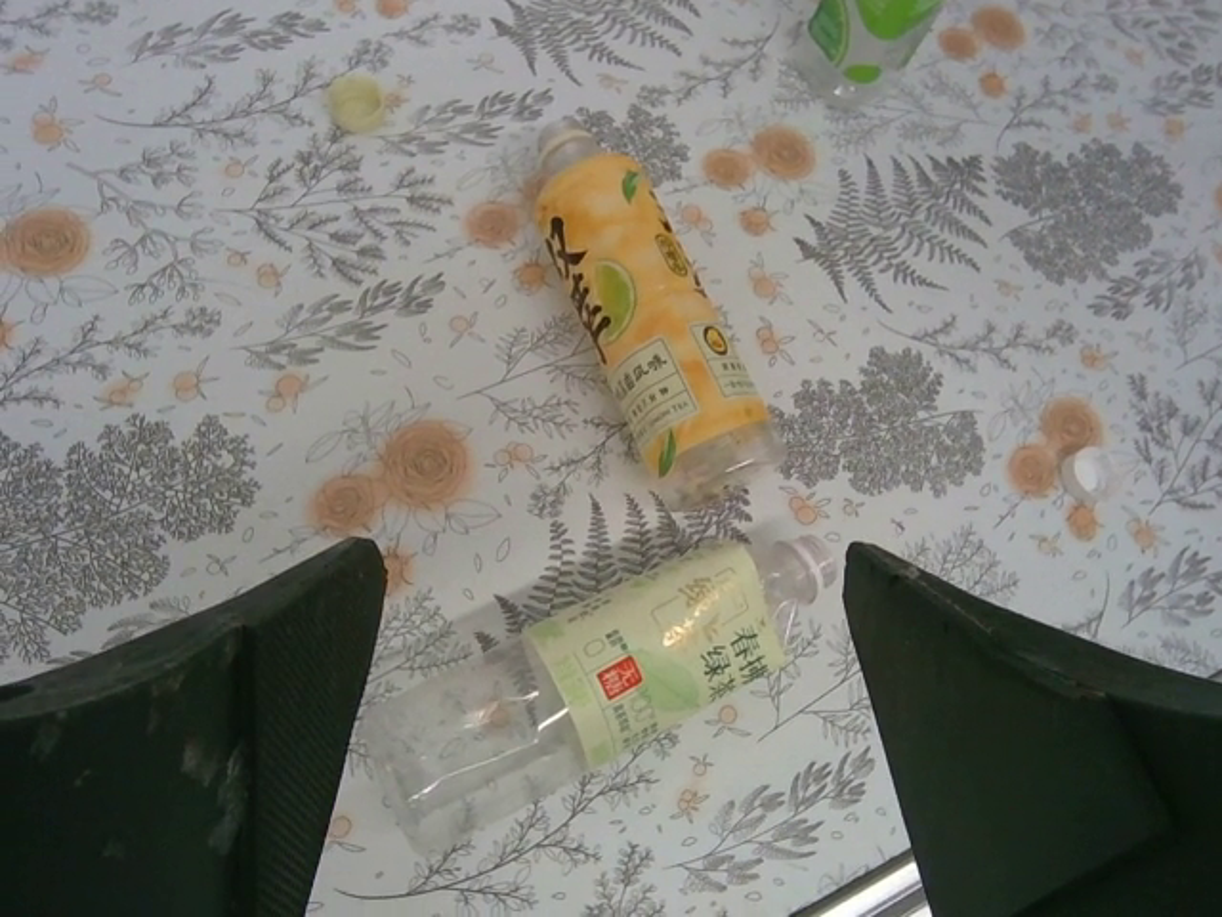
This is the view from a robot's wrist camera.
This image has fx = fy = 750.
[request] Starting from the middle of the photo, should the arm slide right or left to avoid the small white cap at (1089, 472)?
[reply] Left
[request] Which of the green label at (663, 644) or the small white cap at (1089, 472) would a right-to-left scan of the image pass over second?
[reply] The green label
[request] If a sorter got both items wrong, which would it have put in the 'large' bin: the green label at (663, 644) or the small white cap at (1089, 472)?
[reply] The small white cap
